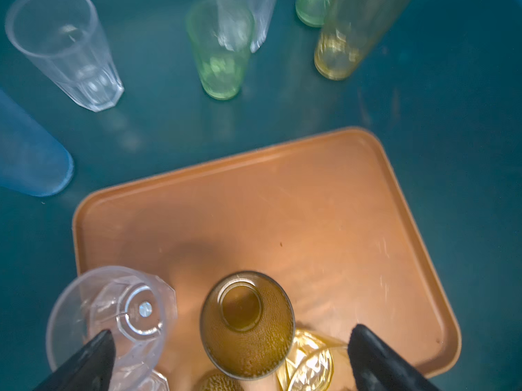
Distance from the fingertips to the frosted tumbler located at (74, 51): 275 millimetres.
Right now, the orange tray located at (296, 211) is 209 millimetres from the gripper tips.
The dark brown dimpled tumbler located at (247, 319) has a depth from the camera of 249 millimetres.
